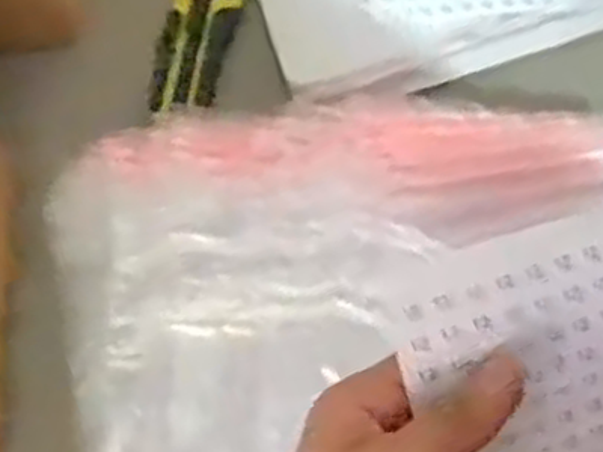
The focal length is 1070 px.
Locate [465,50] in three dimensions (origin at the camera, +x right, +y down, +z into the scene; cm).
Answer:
(9.9, -10.7, 64.8)

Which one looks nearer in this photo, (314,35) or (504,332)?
(504,332)

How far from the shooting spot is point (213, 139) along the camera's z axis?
2.036 ft

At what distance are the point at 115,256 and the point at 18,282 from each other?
5.4 centimetres

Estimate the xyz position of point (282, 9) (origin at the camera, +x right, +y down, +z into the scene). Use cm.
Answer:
(-1.1, -13.1, 66.0)

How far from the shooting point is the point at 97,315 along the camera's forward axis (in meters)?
0.61

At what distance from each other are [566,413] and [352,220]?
0.24 metres

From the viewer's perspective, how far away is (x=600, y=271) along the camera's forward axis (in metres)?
0.39

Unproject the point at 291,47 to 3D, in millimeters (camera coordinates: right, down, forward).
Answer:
(-5, -107, 651)

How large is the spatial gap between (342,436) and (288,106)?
28.9cm

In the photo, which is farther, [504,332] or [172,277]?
[172,277]

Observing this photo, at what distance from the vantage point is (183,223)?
611mm

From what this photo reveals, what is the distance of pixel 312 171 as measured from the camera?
2.019ft

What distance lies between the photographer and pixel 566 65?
69.7cm

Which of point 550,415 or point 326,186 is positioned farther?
point 326,186

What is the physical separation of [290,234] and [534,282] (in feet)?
0.85

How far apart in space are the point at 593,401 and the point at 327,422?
104 mm

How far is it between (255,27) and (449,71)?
0.12m

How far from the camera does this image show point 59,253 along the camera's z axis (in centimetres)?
60.9

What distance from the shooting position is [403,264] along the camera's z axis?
1.996ft

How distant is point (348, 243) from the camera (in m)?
0.62
